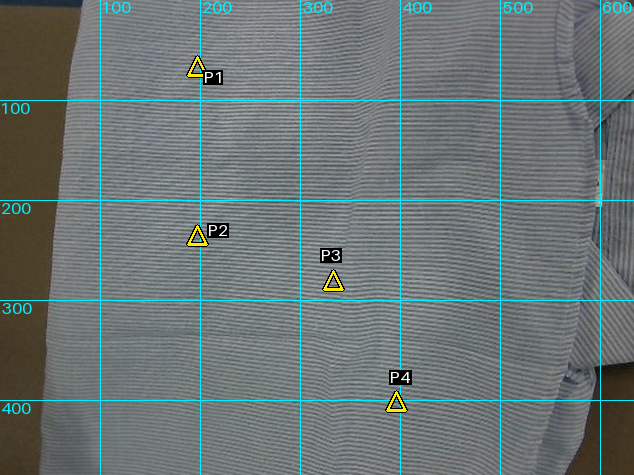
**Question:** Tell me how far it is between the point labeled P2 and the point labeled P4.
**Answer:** 16 cm.

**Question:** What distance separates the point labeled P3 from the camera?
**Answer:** 33 cm.

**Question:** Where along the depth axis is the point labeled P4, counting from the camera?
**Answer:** 31 cm.

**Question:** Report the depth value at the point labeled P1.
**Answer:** 36 cm.

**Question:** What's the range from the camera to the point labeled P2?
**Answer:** 35 cm.

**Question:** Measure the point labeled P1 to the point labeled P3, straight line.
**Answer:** 17 cm.

